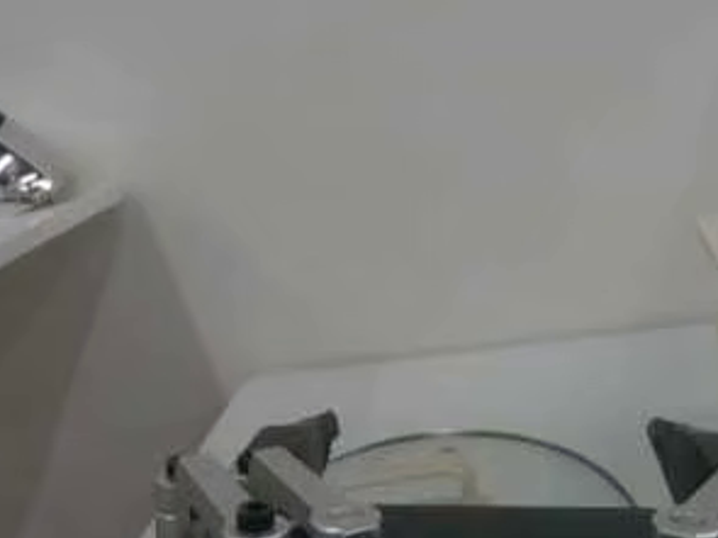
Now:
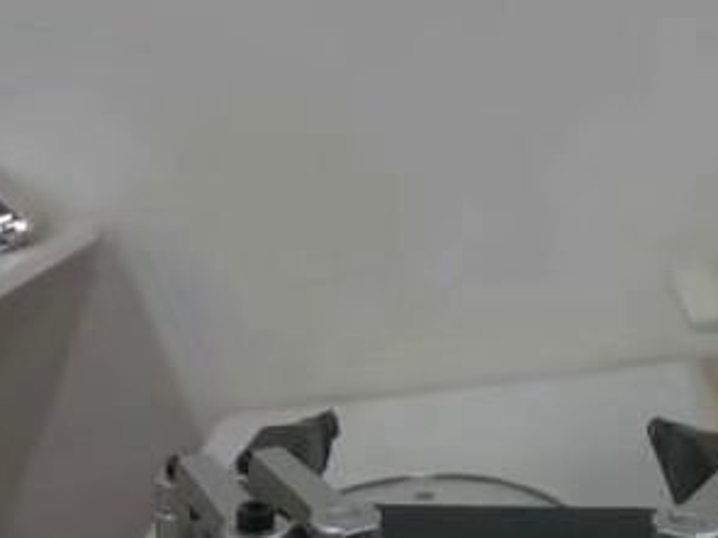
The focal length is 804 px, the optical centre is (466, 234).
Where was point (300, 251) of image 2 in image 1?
[323, 211]
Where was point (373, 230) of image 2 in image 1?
[396, 189]
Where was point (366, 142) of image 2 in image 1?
[388, 100]
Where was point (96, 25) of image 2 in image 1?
out of view
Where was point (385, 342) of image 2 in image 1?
[408, 302]
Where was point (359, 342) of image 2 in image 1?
[381, 302]
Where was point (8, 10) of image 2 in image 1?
out of view
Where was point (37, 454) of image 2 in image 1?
[65, 412]
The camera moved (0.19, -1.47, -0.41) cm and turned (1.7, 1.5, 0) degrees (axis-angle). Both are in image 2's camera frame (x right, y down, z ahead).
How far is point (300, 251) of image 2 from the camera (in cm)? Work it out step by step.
Same point in image 1: (323, 211)
Lens distortion: small
Corrected for the turn = (323, 211) rotated by (-1.7, -1.5, 0) degrees = (301, 235)
Disparity in y = 235 - 251 = -16 px
Pixels from centre = 235 - 234 = 1 px
Depth = (focal length * move down - pixels from centre * move ahead) / disparity = (804 * (-1.47) - 1 * (-0.41)) / (-16) = (-1181.88 - (-0.41)) / (-16) = -1181.47 / (-16) = 73.8 cm
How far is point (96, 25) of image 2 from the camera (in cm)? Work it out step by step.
Same point in image 1: out of view, so can't triangulate
Depth by eye ≈ 69.2 cm
